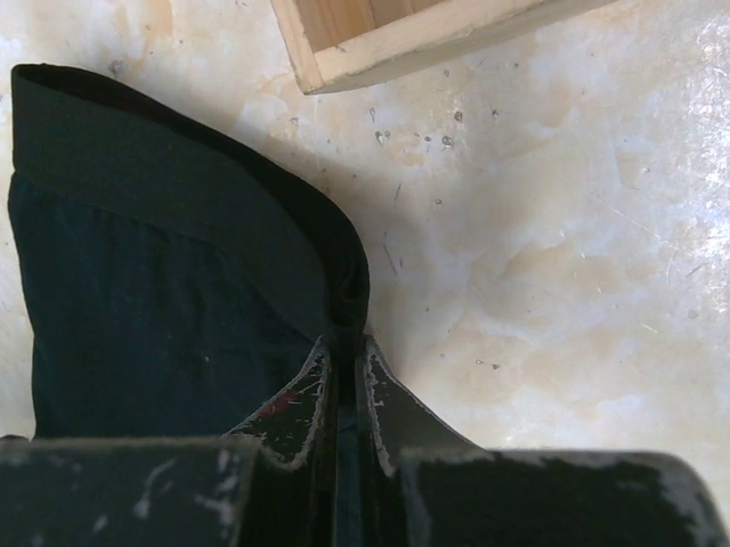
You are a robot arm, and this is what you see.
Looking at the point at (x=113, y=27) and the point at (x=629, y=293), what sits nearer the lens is the point at (x=629, y=293).
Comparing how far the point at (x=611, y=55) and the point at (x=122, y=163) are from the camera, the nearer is the point at (x=611, y=55).
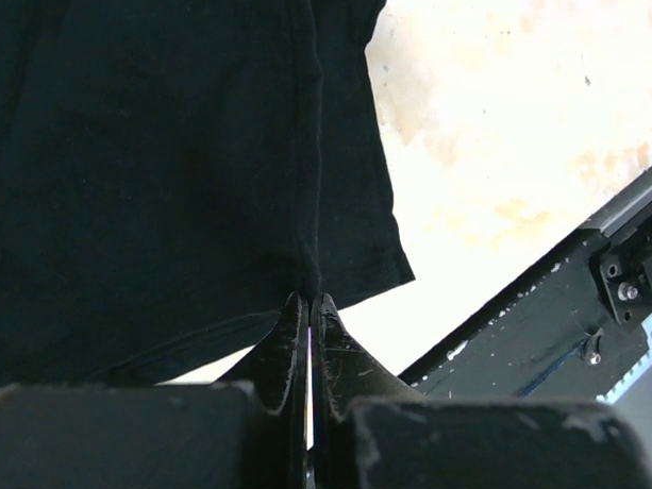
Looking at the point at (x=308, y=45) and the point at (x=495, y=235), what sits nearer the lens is the point at (x=308, y=45).
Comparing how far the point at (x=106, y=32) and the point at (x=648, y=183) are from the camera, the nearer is the point at (x=106, y=32).
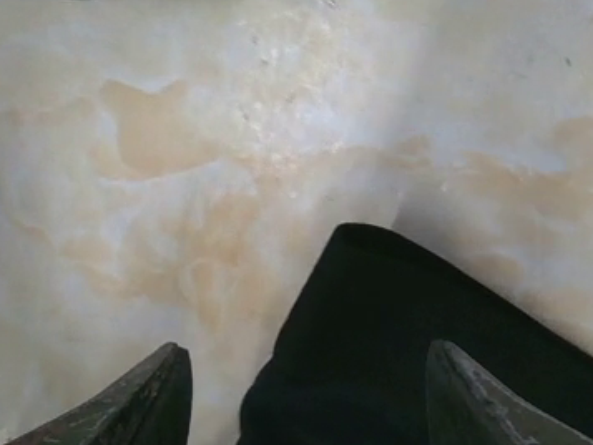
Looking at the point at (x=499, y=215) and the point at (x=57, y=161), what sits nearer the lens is the point at (x=499, y=215).
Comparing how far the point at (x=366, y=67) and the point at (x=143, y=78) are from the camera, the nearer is the point at (x=366, y=67).
